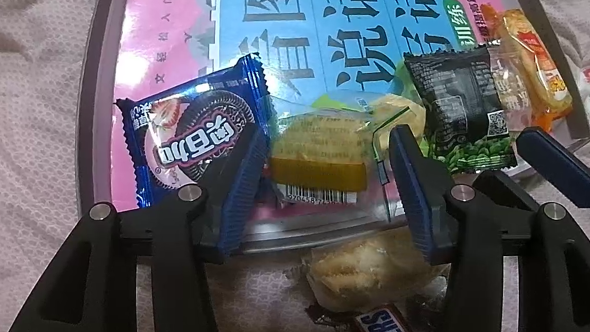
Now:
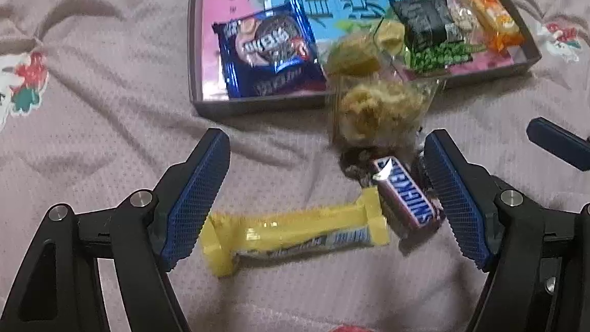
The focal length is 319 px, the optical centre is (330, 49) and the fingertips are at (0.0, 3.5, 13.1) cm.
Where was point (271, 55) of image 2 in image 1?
[202, 168]
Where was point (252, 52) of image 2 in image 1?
[170, 164]
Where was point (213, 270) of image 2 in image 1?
out of view
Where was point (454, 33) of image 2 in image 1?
[499, 125]
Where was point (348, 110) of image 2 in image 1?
[320, 280]
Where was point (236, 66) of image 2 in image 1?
[147, 182]
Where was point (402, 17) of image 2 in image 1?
[424, 92]
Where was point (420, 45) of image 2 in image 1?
[447, 140]
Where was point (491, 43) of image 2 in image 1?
[538, 123]
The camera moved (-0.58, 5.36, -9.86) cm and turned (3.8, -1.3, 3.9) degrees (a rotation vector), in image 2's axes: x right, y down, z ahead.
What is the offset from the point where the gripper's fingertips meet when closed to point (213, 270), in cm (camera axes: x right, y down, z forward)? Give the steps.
Same point in image 1: out of view, so can't triangulate
Depth ≈ 13.7 cm
Right of the camera ≈ -6.5 cm
Down from the camera ≈ 12.3 cm
From the fingertips = (right, down, depth) − fingertips = (-6.5, 12.3, 13.7) − (0.0, 3.5, 13.1) = (-6.5, 8.8, 0.6) cm
Between the fingers? no
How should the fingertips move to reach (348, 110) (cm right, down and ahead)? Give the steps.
Same point in image 1: (320, 280)
Lens distortion: too large to triangulate
Depth ≈ 18.5 cm
Right of the camera = (x − centre x) × depth / focal length = (348 − 330) × 18.5 / 319 = 1.0 cm
Down from the camera = (y − centre y) × depth / focal length = (110 − 49) × 18.5 / 319 = 3.5 cm
From the fingertips = (right, down, depth) − fingertips = (1.0, 3.5, 18.5) − (0.0, 3.5, 13.1) = (1.0, 0.0, 5.4) cm
Between the fingers? no
